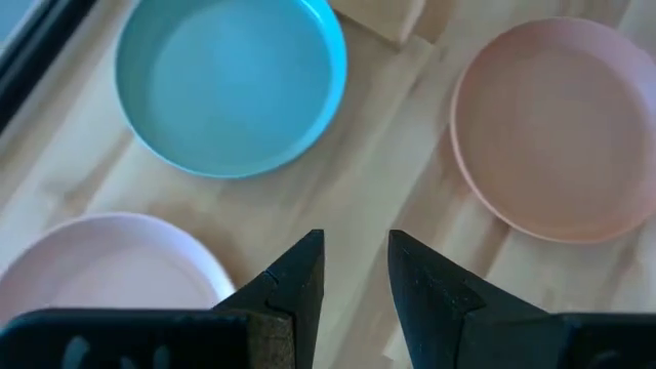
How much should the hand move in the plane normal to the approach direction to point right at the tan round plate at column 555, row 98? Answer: right: 186mm / up: 30mm
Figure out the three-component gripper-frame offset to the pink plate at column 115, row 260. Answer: left: 186mm / down: 93mm / forward: 134mm
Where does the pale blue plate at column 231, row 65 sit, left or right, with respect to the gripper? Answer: left
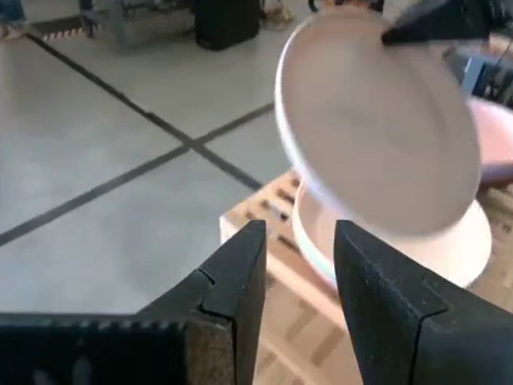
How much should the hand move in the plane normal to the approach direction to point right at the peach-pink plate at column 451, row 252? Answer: right: 173mm / down: 157mm
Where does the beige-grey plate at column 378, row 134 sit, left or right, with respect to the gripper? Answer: right
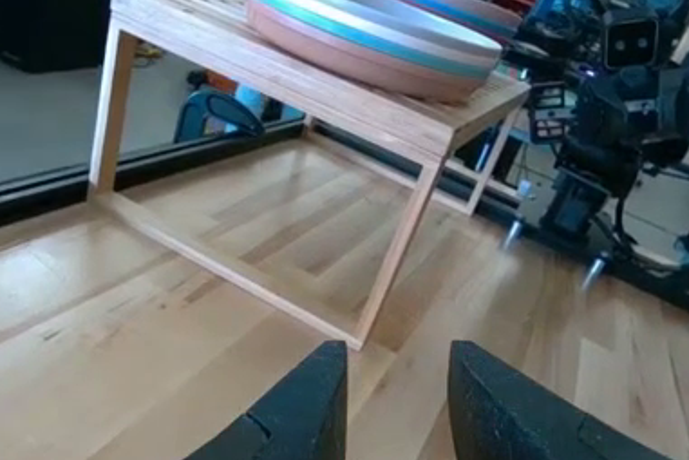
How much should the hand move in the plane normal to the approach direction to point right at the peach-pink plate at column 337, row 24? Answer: left: 19mm / up: 71mm
